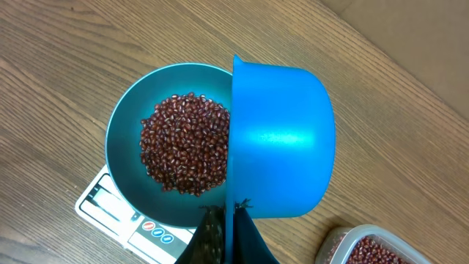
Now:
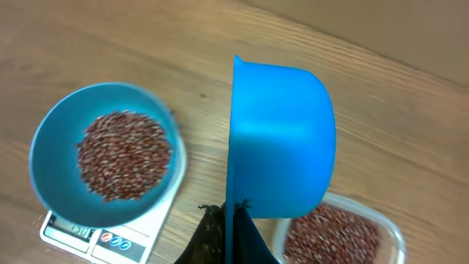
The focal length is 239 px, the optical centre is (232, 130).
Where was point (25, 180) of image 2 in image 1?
[64, 140]
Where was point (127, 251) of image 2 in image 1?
[168, 245]
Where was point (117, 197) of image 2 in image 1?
[175, 188]
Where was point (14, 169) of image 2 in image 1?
[54, 126]
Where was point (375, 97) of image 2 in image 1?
[431, 143]
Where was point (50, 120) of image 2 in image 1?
[134, 90]
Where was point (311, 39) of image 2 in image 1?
[388, 68]
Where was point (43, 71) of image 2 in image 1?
[106, 22]
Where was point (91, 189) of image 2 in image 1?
[149, 173]
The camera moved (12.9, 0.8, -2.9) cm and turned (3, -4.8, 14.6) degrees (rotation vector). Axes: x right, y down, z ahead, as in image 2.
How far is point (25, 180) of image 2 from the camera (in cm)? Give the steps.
Same point in image 1: (64, 140)
Lens distortion: small
With the camera's turn undone = (64, 140) rotated by (-3, 4.8, -14.6) degrees = (100, 189)
Parallax in x = 100 - 25 = 75 px
Pixels from centre = 100 - 232 = -132 px
Depth = (focal length * move right - pixels from centre * move ahead) / parallax = (239 * 12.9 - (-132) * (-2.9)) / 75 = (3083.1 - 382.8) / 75 = 2700.3 / 75 = 36.0 cm
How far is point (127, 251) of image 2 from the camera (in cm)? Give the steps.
Same point in image 1: (168, 245)
Lens distortion: small
With the camera's turn undone = (168, 245) rotated by (-3, 4.8, -14.6) degrees = (220, 269)
Parallax in x = 220 - 127 = 93 px
Pixels from centre = 220 - 232 = -12 px
Depth = (focal length * move right - pixels from centre * move ahead) / parallax = (239 * 12.9 - (-12) * (-2.9)) / 93 = (3083.1 - 34.8) / 93 = 3048.3 / 93 = 32.8 cm
